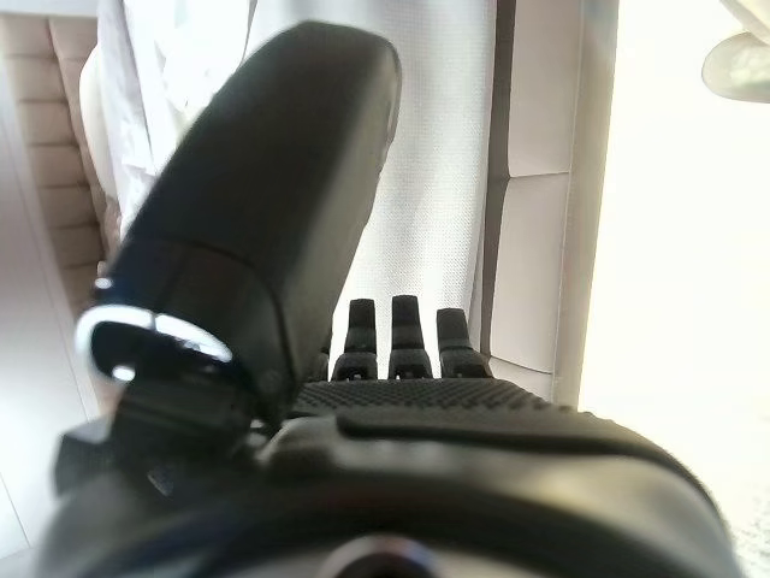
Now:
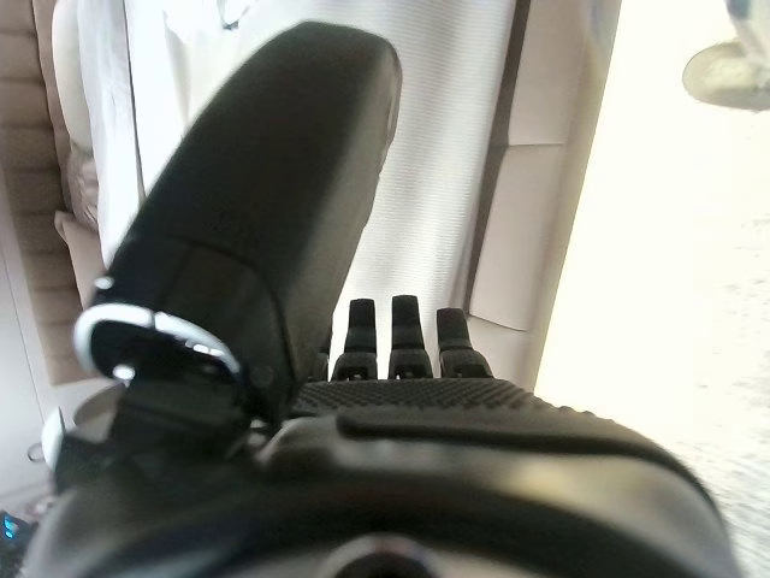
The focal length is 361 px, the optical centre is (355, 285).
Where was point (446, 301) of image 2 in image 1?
hidden
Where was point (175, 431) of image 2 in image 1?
on the gripper
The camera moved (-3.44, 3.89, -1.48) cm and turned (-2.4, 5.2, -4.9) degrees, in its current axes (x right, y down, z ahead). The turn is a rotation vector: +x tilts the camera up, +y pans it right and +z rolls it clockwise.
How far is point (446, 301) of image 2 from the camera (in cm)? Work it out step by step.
Match in image 1: hidden, so can't triangulate
Estimated depth ≈ 47.6 cm
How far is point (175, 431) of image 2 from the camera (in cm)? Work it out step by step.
Match in image 1: it moves with the camera, so can't triangulate
Estimated depth ≈ 5.3 cm
